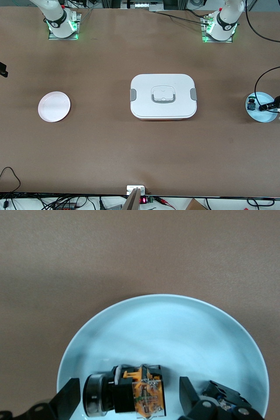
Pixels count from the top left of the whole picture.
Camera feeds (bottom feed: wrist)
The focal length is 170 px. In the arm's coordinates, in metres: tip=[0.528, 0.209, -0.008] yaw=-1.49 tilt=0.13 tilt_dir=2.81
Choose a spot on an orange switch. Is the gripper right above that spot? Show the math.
Orange switch: at (131, 390)
Going straight down, the gripper lands at: (130, 380)
Error right in the picture ≈ 0.004 m
Error up in the picture ≈ 0.011 m (as if seen from straight overhead; perspective puts the point's pixel below the landing spot)
Picture right, in the arm's axes = (cos(yaw), sin(yaw)) = (cos(-1.49), sin(-1.49)) = (0.081, -0.997)
Picture up, in the arm's axes = (-sin(yaw), cos(yaw)) = (0.997, 0.081)
Move = error right * picture right + error up * picture up = 0.004 * (0.081, -0.997) + 0.011 * (0.997, 0.081) = (0.011, -0.003) m
Target = tip + move = (0.528, 0.209) + (0.011, -0.003) = (0.539, 0.206) m
Distance to move = sqrt(0.011^2 + (-0.003)^2) = 0.011 m
Lined up (within 0.02 m)? 0.011 < 0.02, so yes
